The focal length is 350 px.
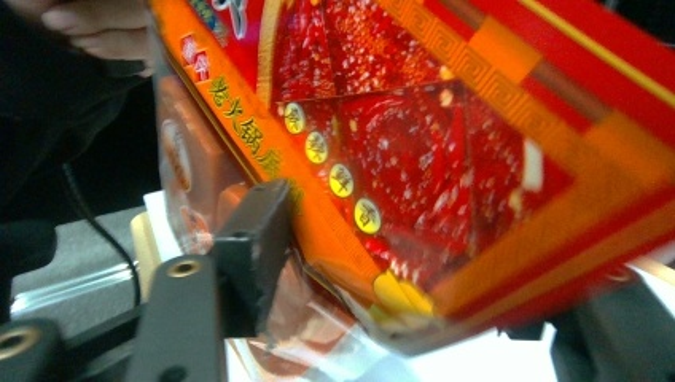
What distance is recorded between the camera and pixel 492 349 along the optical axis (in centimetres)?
32.8

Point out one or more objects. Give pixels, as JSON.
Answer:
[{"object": "bag", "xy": [444, 144]}]

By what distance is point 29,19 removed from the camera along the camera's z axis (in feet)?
0.62

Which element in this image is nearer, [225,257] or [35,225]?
[225,257]

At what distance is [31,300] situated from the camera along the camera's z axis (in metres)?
1.22

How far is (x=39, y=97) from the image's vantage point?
0.735ft

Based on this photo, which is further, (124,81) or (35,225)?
(35,225)

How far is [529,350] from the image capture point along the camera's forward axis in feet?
1.07

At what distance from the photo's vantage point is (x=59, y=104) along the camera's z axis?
0.23 meters

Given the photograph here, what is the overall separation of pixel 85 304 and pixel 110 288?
0.290 feet

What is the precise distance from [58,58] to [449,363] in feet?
1.24

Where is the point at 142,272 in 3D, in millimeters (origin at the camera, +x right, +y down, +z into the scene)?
(-240, 100, 425)

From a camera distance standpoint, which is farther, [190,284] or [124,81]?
[124,81]

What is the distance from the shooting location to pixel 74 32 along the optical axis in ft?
0.61

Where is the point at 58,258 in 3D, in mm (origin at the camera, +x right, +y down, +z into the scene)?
(-1101, 264, 1357)

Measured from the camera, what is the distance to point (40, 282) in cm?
125.1

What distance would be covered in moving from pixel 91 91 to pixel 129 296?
125.5 cm

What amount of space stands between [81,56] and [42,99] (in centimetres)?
5.0
